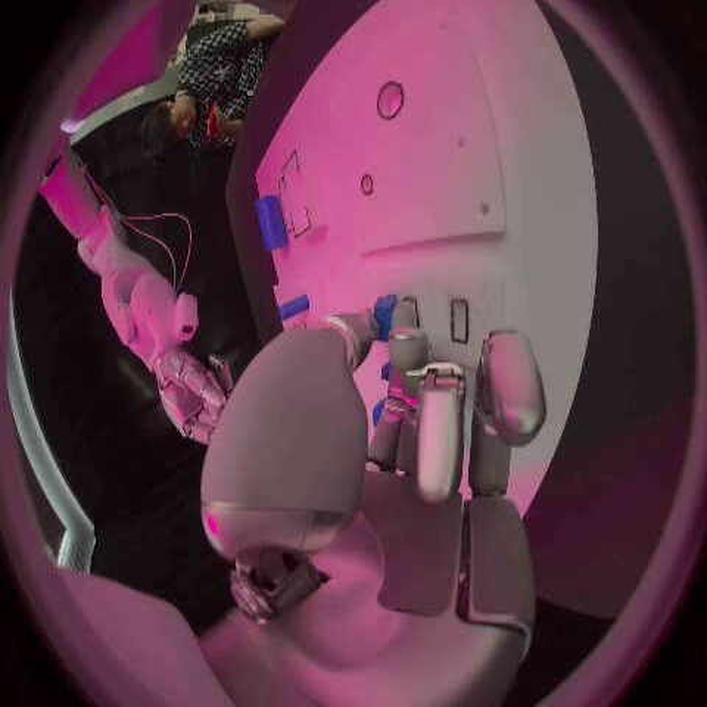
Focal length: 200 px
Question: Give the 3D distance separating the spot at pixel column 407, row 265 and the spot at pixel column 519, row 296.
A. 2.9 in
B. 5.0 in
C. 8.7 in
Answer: A

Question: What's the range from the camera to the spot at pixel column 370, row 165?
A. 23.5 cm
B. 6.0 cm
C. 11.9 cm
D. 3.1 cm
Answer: C

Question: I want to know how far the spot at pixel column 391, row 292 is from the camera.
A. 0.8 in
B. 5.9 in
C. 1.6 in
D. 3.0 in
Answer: B

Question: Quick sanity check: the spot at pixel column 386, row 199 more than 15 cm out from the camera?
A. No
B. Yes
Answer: A

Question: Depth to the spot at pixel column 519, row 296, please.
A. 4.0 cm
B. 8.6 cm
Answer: B

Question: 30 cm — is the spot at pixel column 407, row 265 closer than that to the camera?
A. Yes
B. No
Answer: A

